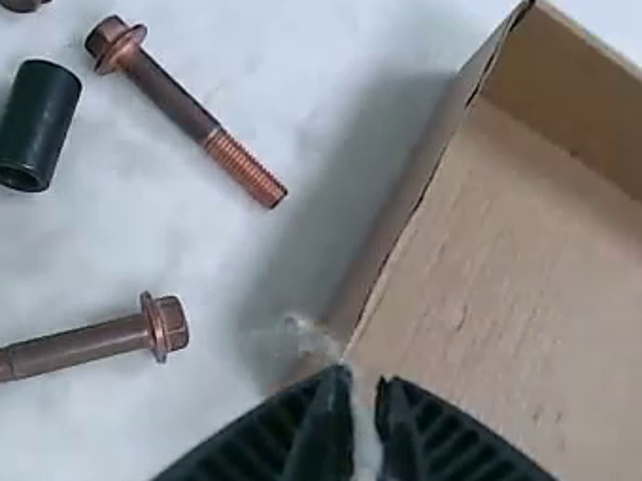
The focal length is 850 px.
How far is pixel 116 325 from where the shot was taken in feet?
0.74

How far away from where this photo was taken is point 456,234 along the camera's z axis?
278 mm

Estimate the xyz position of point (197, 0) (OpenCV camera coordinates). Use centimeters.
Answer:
(-3.9, -7.6, 27.9)

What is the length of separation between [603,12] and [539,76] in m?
0.08

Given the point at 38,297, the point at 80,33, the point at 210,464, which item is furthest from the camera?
the point at 80,33

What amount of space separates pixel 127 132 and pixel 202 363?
0.07m

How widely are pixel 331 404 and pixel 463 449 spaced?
2.1 cm

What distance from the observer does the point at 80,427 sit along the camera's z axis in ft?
0.74

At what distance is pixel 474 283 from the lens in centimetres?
27.4

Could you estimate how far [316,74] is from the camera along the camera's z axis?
284mm

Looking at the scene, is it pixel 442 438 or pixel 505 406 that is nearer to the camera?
pixel 442 438

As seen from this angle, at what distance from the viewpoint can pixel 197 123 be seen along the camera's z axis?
0.26 meters

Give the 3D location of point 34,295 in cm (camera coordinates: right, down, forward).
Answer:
(-7.4, 1.4, 23.3)

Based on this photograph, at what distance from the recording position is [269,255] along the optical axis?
257mm

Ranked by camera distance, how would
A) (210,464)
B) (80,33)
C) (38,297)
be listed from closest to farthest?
1. (210,464)
2. (38,297)
3. (80,33)

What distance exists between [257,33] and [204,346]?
10.6 centimetres

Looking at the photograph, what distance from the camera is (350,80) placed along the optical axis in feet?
0.94

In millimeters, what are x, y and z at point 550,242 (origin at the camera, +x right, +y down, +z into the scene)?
(79, 1, 289)

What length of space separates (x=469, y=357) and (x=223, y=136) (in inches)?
3.98

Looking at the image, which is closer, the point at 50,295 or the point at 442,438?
the point at 442,438

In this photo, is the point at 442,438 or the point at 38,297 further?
the point at 38,297

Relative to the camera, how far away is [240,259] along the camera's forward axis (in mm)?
254

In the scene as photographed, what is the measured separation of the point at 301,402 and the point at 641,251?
8.41 inches
